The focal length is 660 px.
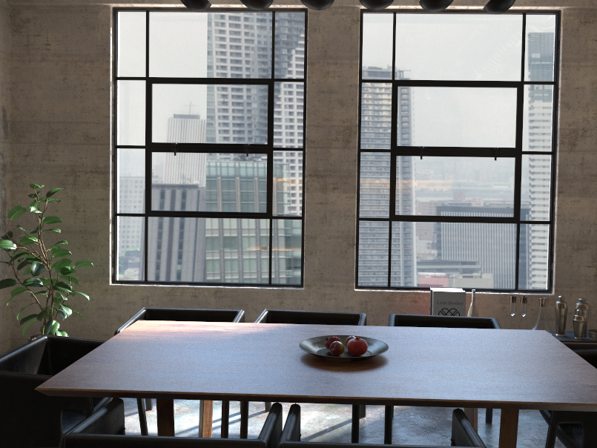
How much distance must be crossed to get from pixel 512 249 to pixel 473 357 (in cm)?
295

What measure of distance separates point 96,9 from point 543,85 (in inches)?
161

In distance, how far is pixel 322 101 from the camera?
5864 millimetres

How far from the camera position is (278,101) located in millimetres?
5964

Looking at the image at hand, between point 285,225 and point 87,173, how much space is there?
6.12 feet

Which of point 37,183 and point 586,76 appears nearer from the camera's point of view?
point 586,76

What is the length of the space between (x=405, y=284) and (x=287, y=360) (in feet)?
10.0

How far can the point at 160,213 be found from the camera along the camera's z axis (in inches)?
240

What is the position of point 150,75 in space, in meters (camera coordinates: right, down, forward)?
(-1.35, -1.36, 6.04)

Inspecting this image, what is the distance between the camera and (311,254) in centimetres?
596

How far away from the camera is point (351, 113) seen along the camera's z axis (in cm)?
585

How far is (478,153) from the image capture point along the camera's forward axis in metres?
5.85

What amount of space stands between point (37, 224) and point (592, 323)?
201 inches

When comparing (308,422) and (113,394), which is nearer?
(113,394)

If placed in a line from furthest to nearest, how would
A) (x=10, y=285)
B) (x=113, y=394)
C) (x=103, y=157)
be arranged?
(x=103, y=157)
(x=10, y=285)
(x=113, y=394)

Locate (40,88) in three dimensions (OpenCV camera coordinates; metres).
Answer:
(-2.35, -1.23, 6.05)

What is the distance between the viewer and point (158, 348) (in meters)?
3.33

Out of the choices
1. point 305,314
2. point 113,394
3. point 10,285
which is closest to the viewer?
point 113,394

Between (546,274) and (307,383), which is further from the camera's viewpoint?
(546,274)

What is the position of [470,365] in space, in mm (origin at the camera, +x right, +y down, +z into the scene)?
(803, 659, 3055)

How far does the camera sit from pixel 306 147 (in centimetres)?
590

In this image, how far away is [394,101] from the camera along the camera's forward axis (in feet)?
19.3

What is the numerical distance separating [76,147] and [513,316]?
4237mm
